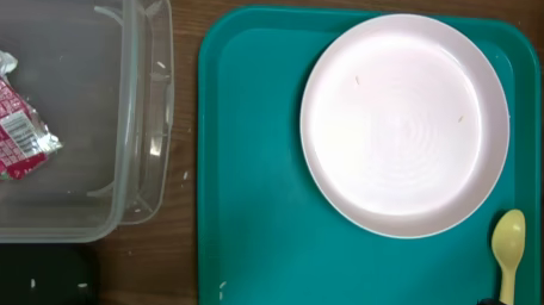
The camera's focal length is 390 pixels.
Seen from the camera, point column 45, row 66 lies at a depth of 30.7 centimeters.
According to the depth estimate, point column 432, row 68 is 34.2 centimeters from the camera.
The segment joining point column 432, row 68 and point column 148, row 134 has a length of 24.8 centimeters.
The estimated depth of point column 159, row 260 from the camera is 31.0 centimeters.
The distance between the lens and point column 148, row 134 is 31.0 centimeters.
